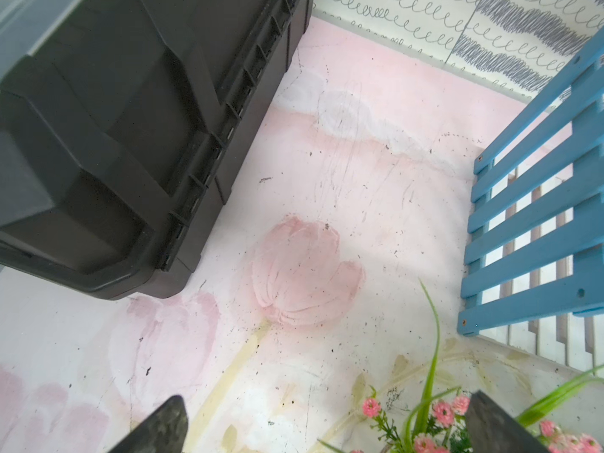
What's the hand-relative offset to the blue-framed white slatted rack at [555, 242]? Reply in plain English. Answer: To bring the fingertips to the blue-framed white slatted rack at [555, 242], the gripper must move 15.2 centimetres to the right, 0.6 centimetres up and 11.0 centimetres forward.
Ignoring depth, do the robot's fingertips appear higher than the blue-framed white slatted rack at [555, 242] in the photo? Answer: No.
